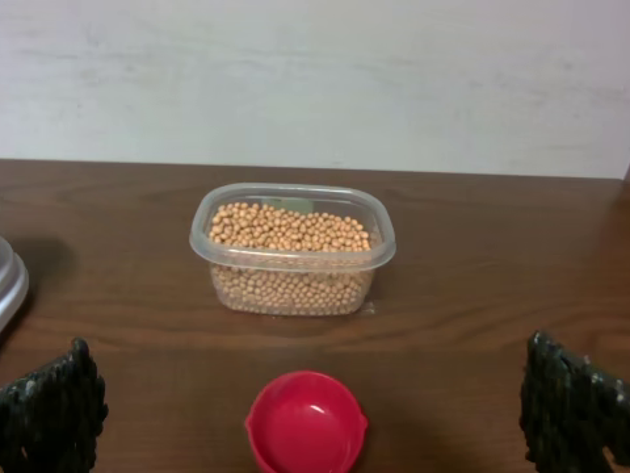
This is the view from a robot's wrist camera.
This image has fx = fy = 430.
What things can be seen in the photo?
A clear plastic tub of small tan balls, a small red cup, part of a whitish object at the left edge, and two dark gripper fingers on a brown wooden surface.
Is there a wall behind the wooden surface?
Yes, a pale one.
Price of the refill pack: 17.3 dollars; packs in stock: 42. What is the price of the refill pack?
17.3 dollars
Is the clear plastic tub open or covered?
It is open.
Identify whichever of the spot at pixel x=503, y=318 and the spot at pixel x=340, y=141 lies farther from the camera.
the spot at pixel x=340, y=141
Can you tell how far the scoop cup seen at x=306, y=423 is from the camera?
about 251 mm
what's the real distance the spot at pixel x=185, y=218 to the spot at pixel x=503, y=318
about 340 mm
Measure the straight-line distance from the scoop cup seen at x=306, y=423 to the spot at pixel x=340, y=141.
about 436 mm
